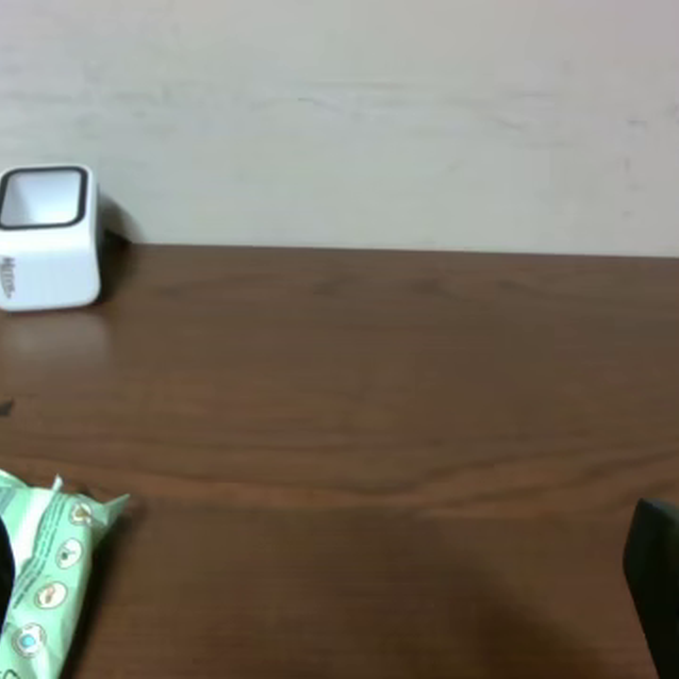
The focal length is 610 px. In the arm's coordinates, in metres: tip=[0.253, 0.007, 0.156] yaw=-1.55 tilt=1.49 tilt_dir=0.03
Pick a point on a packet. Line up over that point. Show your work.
Packet: at (59, 521)
Going straight down, the gripper lands: below the picture
Offset right in the picture ≈ -0.112 m
Offset up in the picture ≈ 0.130 m
Picture right, in the arm's axes = (cos(yaw), sin(yaw)) = (cos(-1.55), sin(-1.55)) = (0.021, -1.000)
Picture up, in the arm's axes = (-sin(yaw), cos(yaw)) = (1.000, 0.021)
Move = offset right * picture right + offset up * picture up = -0.112 * (0.021, -1.000) + 0.130 * (1.000, 0.021) = (0.128, 0.115) m
Target = tip + move = (0.253, 0.007) + (0.128, 0.115) = (0.381, 0.122) m
Distance to move = sqrt(0.128^2 + 0.115^2) = 0.172 m
Lined up to begin with (within 0.02 m)? 0.172 >= 0.02, so no
